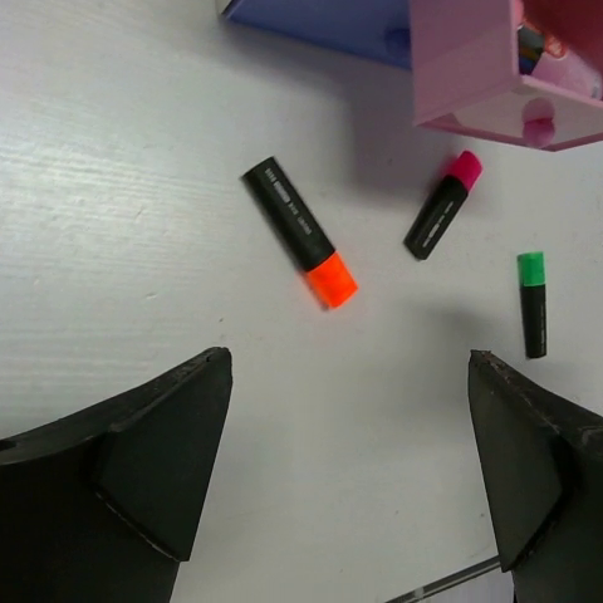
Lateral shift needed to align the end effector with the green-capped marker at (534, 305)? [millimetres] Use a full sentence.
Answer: For the fingers to line up with the green-capped marker at (534, 305), the hand should shift 169 millimetres right.
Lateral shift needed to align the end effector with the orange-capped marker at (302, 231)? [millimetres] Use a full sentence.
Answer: For the fingers to line up with the orange-capped marker at (302, 231), the hand should shift 36 millimetres left.
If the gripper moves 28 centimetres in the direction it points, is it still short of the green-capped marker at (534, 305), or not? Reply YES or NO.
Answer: NO
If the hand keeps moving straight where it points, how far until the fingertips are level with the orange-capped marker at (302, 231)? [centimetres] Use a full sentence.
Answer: In the gripper's forward direction, the gap from the tips to the orange-capped marker at (302, 231) measures 15.6 centimetres.
